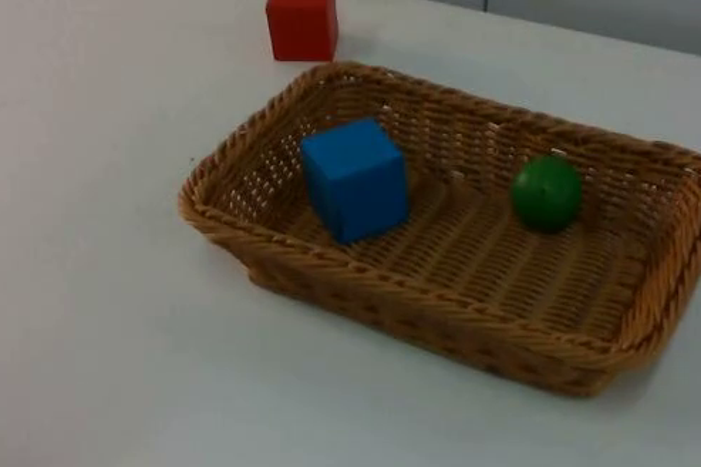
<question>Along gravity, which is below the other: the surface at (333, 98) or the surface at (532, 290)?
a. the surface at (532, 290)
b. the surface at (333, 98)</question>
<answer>a. the surface at (532, 290)</answer>
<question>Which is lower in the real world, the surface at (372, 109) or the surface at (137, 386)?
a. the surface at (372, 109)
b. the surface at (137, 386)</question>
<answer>b. the surface at (137, 386)</answer>
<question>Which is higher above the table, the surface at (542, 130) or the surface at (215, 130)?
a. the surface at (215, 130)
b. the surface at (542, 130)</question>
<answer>b. the surface at (542, 130)</answer>
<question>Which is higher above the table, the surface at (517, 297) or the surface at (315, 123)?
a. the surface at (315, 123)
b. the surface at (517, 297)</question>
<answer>a. the surface at (315, 123)</answer>
